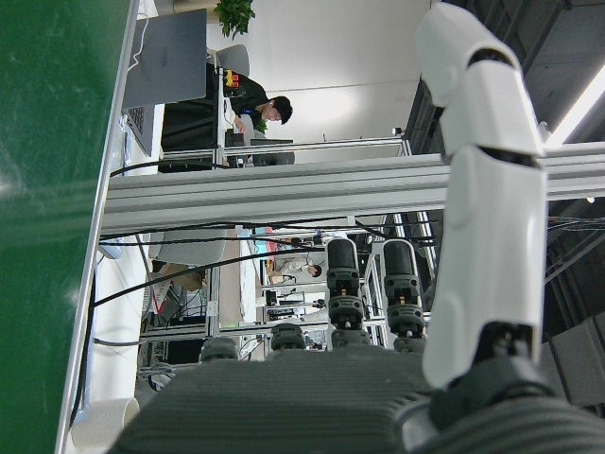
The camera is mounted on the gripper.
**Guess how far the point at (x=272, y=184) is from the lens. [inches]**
19.6 inches.

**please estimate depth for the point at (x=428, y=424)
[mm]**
74 millimeters.

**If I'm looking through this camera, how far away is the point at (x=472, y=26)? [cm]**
9.4 centimeters.

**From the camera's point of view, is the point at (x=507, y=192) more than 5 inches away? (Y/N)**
N.

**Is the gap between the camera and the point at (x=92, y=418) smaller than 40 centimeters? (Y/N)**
N.

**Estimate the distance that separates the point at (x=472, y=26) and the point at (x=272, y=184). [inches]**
16.2 inches.

